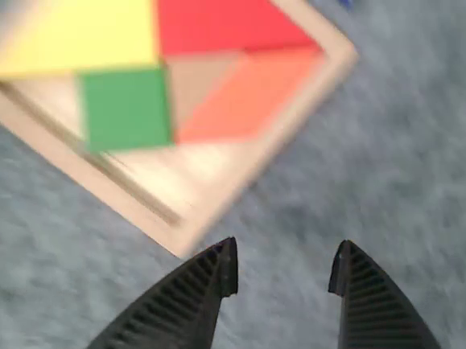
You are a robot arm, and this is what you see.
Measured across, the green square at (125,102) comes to 3.4 cm.
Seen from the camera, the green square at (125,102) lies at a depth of 15.3 cm.
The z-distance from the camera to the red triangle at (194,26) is 15.3 cm.
